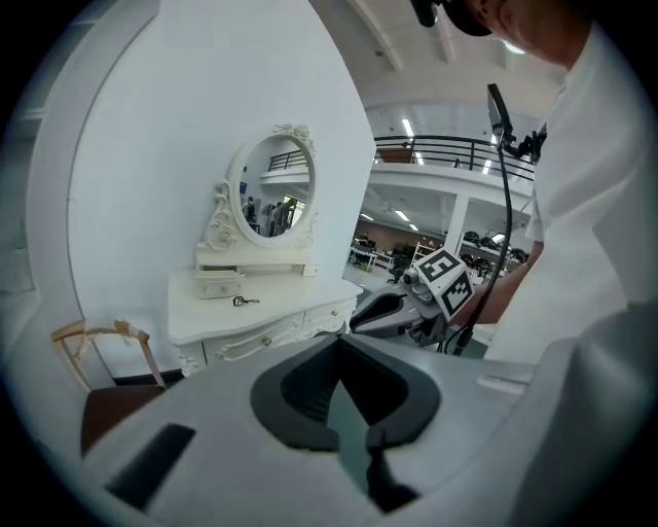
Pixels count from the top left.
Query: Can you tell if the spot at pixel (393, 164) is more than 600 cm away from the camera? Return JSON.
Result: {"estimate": false}
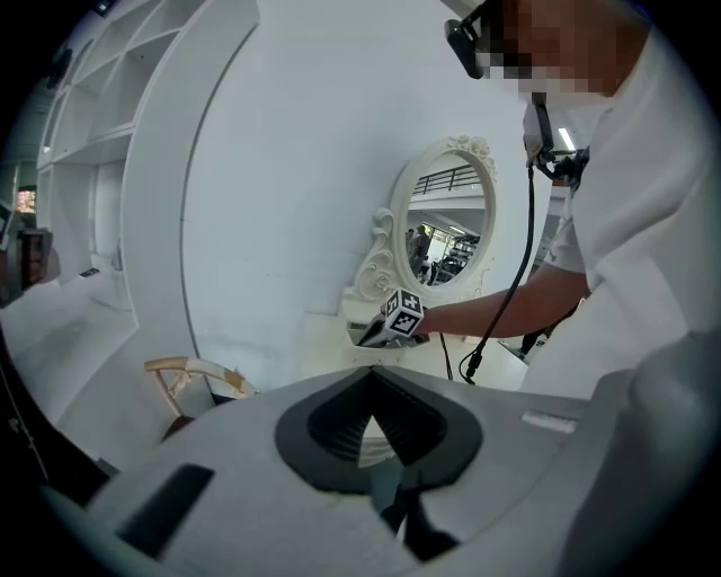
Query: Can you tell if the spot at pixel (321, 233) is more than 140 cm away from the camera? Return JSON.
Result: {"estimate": false}
